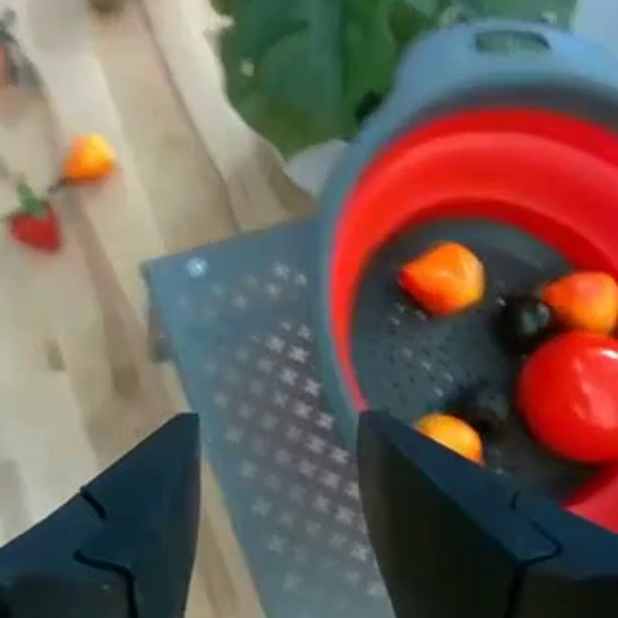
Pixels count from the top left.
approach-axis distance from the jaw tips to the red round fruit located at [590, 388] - 13 cm.
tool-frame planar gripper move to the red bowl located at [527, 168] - 12 cm right; 3 cm up.
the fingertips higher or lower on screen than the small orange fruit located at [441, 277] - Lower.
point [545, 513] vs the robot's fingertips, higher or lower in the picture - Lower.
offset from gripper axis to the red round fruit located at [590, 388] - 13 cm right; 5 cm down.
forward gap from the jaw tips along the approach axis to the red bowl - 18 cm.
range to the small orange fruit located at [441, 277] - 27 cm.
